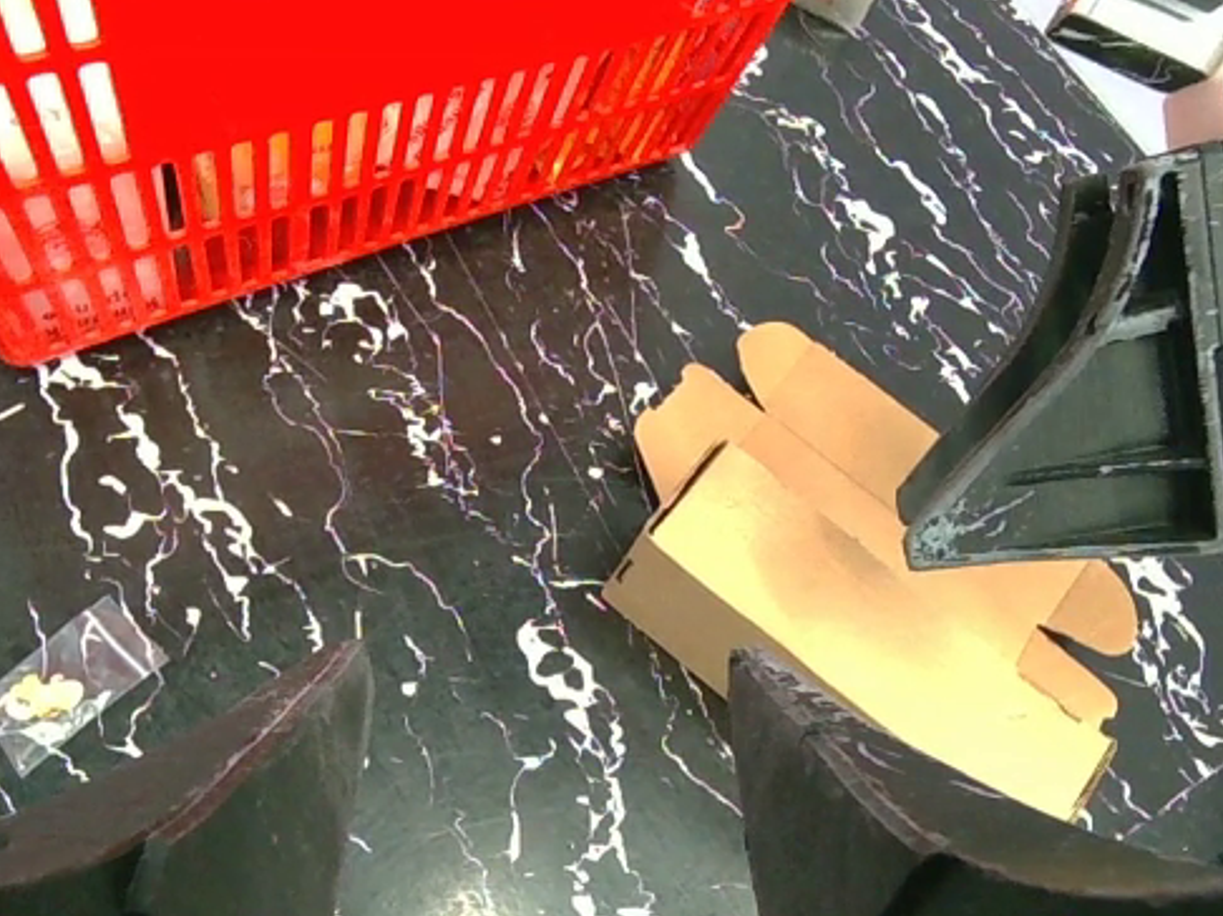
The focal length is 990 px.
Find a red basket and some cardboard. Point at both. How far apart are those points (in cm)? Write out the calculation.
Red basket: at (132, 129), depth ≈ 32.2 cm
Cardboard: at (768, 549), depth ≈ 35.3 cm
Offset in the image plane ≈ 25.8 cm
Depth offset = 35.3 − 32.2 = 3.1 cm
Straight-line distance = √(offset in the image plane² + depth offset²) = √(25.8² + 3.1²) = 26.0 cm
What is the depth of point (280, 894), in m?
0.104
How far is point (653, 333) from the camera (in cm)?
50.7
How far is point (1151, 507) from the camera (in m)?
0.266
